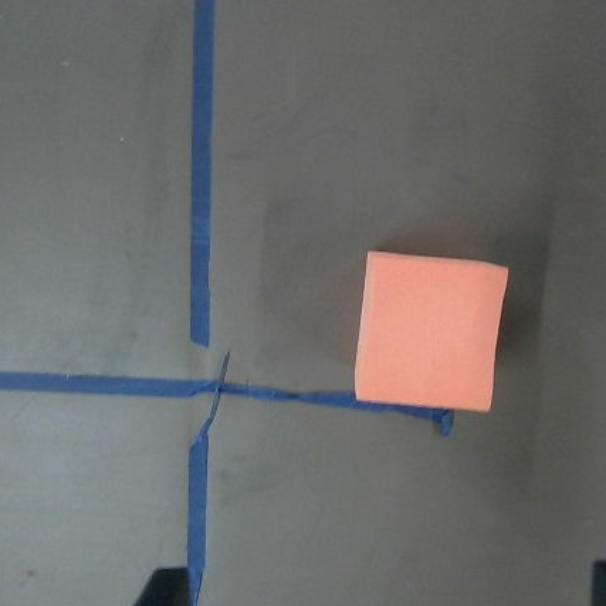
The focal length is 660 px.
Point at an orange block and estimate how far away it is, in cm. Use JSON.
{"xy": [430, 315], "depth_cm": 28.2}
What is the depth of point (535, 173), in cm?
32.8
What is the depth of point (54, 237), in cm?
33.5
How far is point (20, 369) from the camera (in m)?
0.35
